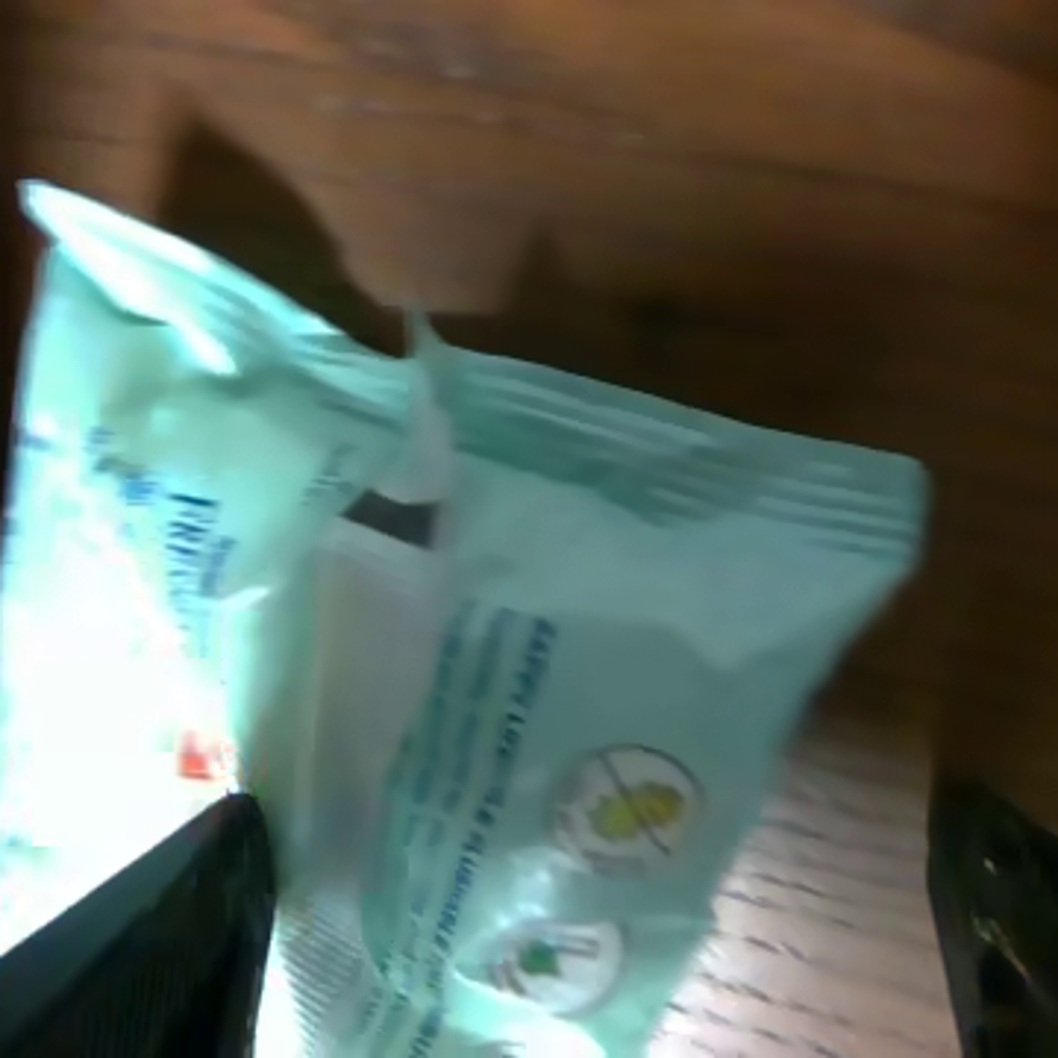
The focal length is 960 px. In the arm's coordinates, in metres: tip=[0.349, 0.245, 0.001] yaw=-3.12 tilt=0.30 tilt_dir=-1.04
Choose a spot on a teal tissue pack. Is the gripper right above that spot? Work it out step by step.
Teal tissue pack: pixel (536, 648)
Spot straight below the gripper: (586, 874)
Error right in the image ~ -0.002 m
Error up in the image ~ 0.027 m
Image right, in the arm's axes = (cos(yaw), sin(yaw)) = (cos(-3.12), sin(-3.12)) = (-1.000, -0.022)
Image up, in the arm's axes = (-sin(yaw), cos(yaw)) = (0.022, -1.000)
Move = error right * image right + error up * image up = -0.002 * (-1.000, -0.022) + 0.027 * (0.022, -1.000) = (0.003, -0.027) m
New position = tip + move = (0.349, 0.245) + (0.003, -0.027) = (0.352, 0.218) m
Length of the move = sqrt(0.003**2 + (-0.027)**2) = 0.027 m
Lined up (within 0.02 m)? 0.027 >= 0.02, so no
